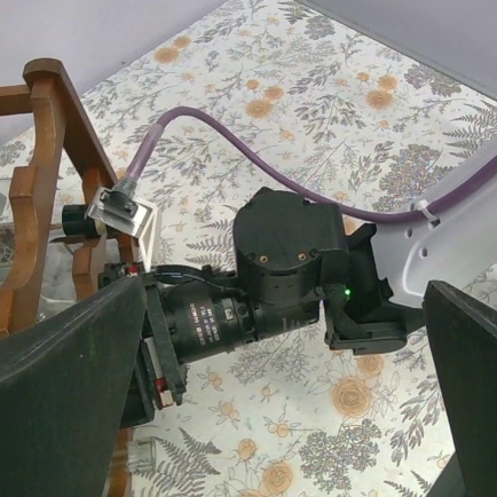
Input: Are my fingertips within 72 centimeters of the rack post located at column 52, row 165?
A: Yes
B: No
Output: A: Yes
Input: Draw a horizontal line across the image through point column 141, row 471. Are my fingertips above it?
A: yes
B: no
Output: A: yes
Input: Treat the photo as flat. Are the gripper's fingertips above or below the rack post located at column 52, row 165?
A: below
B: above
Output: A: below
